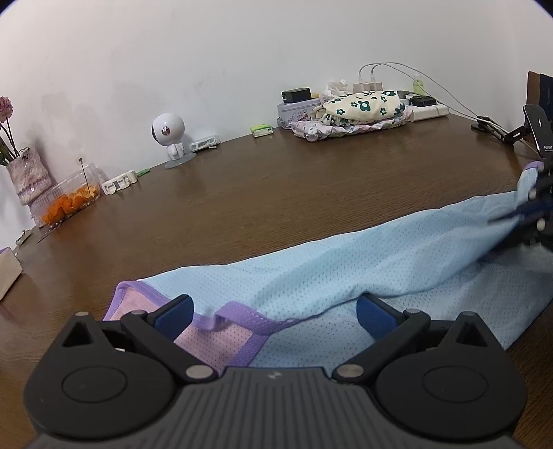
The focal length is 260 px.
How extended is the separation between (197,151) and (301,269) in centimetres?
52.5

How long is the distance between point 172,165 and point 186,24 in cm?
36.1

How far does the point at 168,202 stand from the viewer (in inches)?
14.42

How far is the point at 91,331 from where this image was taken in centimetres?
7.0

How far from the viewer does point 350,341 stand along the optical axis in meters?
0.12

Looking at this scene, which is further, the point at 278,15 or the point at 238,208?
the point at 278,15

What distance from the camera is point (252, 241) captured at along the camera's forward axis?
22.7cm

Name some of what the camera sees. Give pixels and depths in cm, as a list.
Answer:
- brown table [277,193]: 29.8 cm
- pink panel [214,342]: 14.4 cm

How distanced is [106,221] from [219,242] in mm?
284

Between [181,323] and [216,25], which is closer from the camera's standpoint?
[181,323]

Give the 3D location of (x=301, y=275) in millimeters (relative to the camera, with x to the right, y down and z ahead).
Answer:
(17, 25, 167)

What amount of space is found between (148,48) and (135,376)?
0.68m

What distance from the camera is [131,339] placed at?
8.0 centimetres

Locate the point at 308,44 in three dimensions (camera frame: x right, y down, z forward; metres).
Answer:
(0.083, -0.480, 0.512)

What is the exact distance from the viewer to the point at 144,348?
0.239 feet

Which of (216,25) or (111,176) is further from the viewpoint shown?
(111,176)

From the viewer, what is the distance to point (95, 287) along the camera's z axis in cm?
22.6

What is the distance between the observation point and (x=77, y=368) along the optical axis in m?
0.05
